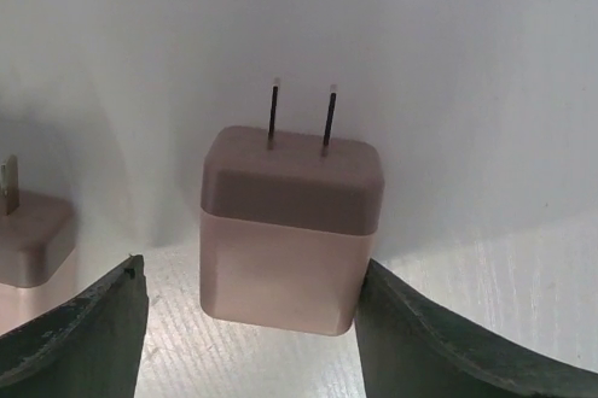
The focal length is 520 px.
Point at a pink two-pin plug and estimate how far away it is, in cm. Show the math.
Pixel: (289, 226)
Edges: (270, 327), (300, 134)
Span in pixels = √((300 − 270)² + (327 − 134)²) = 195 px
Real span ≈ 5.0 cm
Distance from the camera = focal length × real span ÷ span in pixels = 520 × 5.0 ÷ 195 = 13.3 cm
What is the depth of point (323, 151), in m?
0.13
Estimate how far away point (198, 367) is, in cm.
17.7
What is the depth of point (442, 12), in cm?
11.9
